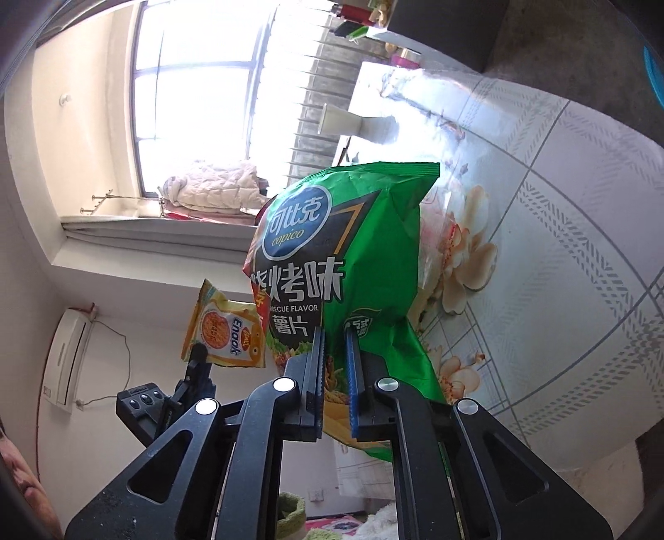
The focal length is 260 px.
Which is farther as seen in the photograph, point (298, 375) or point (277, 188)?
point (277, 188)

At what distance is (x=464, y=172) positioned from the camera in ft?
0.541

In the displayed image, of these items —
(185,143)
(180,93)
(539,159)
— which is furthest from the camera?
(185,143)

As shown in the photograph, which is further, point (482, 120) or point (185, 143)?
point (185, 143)

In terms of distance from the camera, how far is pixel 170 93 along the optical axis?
1478 millimetres

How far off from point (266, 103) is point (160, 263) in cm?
154.2

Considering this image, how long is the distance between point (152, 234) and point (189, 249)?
0.903 feet

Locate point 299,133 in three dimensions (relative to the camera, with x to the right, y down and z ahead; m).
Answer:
(-0.361, -1.260, 2.001)

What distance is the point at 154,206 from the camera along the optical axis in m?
2.140

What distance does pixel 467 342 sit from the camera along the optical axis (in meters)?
0.152

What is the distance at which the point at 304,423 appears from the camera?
6.6 centimetres

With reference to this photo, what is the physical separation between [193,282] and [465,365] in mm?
1487

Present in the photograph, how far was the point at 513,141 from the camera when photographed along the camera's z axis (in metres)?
0.114

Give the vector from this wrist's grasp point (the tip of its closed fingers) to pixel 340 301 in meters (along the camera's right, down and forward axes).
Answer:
(-0.001, -0.024, -0.011)

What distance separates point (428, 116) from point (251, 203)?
1.853 m

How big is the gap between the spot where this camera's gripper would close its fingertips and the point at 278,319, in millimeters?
36

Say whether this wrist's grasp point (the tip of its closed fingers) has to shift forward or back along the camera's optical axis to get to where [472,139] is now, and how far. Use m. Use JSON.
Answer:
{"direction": "forward", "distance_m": 0.023}

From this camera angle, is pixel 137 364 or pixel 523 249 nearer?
pixel 523 249

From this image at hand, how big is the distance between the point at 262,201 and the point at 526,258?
2019mm

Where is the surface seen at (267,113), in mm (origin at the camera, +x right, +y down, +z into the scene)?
(-625, -1391, 1813)

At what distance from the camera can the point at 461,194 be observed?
0.554 ft

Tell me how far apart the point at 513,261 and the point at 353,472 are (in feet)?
1.173

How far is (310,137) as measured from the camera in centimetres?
204.3

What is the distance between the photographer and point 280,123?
6.263 feet

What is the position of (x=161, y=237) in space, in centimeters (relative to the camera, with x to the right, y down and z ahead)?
(-111.6, -23.2, 129.6)

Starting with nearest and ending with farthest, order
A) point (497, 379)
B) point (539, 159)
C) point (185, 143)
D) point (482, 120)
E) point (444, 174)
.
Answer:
point (539, 159) < point (497, 379) < point (482, 120) < point (444, 174) < point (185, 143)

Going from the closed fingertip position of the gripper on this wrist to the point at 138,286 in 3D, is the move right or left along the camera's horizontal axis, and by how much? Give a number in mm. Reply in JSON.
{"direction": "left", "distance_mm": 1176}
